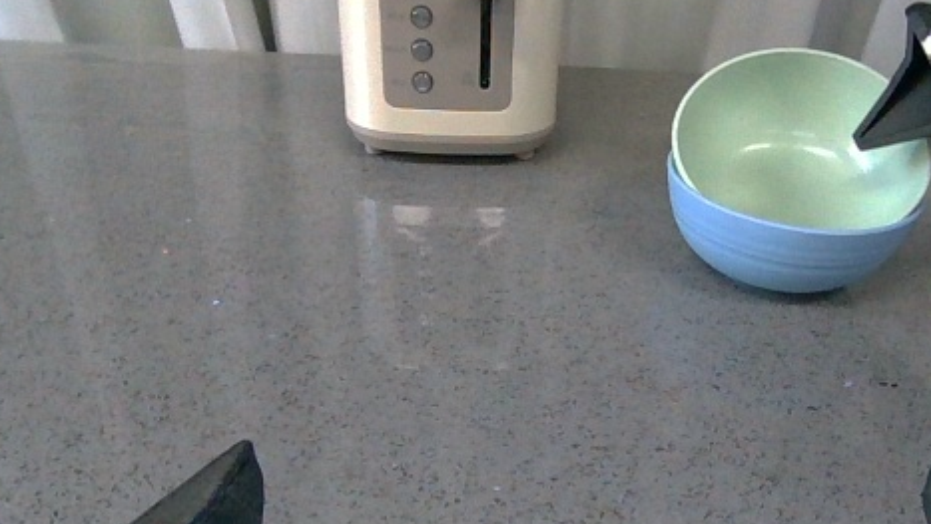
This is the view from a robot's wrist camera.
the green bowl at x=766, y=122 separation from fingertips (centimetres):
41.2
the blue bowl at x=766, y=254 left/right of gripper:
right
fingertip plane to the blue bowl at x=766, y=254 (centimetres):
27.3
